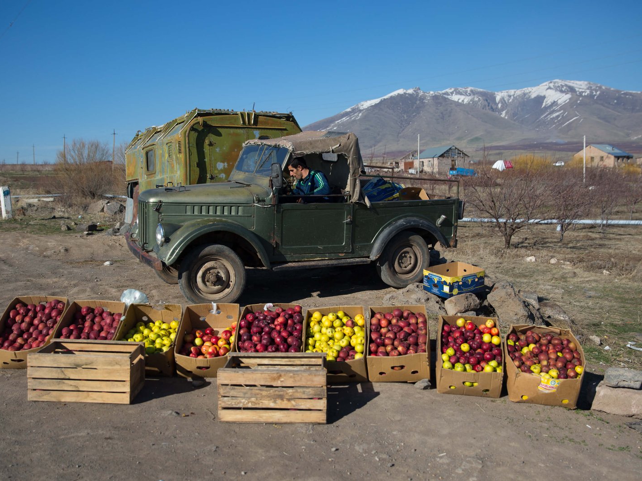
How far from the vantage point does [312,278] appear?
30.6ft

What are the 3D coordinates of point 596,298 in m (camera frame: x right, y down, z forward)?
(4.26, 0.89, 7.94)

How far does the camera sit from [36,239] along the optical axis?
1328 centimetres

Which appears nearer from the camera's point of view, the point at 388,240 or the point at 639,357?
the point at 639,357

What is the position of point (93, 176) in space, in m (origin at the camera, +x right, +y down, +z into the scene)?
(-10.27, -2.92, 23.87)

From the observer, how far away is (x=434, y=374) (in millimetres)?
5039

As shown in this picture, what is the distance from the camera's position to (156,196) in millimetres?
6939

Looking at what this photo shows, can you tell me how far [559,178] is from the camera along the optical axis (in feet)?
51.3

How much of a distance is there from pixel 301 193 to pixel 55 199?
20.1m

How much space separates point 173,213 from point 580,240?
11965 mm

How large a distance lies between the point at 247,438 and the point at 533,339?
9.28 feet

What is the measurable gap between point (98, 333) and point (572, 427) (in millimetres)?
4338

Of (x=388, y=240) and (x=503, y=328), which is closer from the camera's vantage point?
(x=503, y=328)

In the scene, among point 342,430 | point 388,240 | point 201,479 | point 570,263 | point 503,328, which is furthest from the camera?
point 570,263

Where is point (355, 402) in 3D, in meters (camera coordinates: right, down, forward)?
(0.30, 1.41, 4.52)

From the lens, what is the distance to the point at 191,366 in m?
4.81

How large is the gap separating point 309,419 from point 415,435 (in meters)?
0.82

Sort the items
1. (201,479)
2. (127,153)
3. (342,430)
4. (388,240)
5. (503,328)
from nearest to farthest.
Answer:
(201,479), (342,430), (503,328), (388,240), (127,153)

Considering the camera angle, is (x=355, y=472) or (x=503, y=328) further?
(x=503, y=328)

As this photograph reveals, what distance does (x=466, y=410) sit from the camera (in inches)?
172

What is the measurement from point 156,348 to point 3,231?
12.3 metres

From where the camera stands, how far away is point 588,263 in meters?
10.6

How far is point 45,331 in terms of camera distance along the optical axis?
16.8ft
